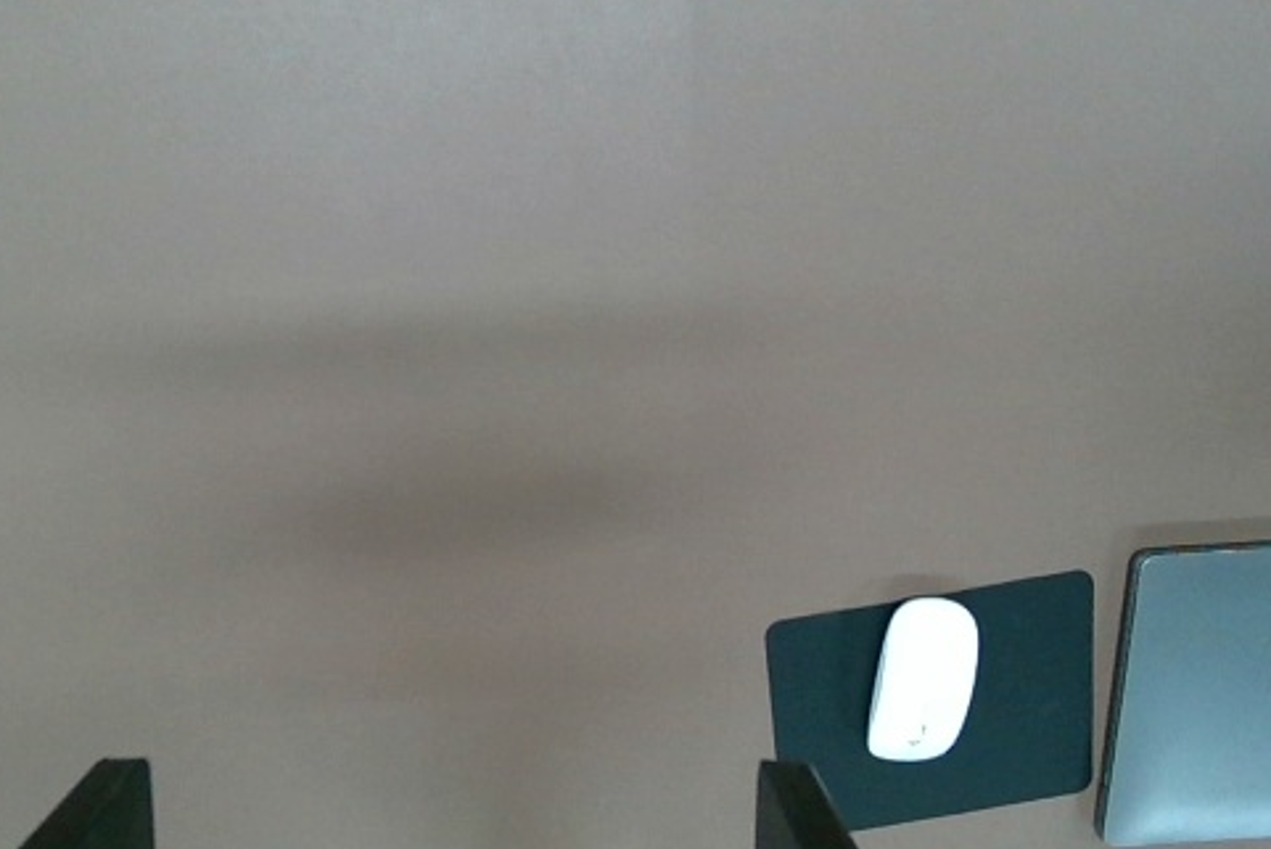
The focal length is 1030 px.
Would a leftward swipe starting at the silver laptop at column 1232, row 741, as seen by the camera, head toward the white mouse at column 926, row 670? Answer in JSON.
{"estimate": "yes"}

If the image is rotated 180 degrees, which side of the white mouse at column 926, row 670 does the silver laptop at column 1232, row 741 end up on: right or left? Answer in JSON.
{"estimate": "left"}

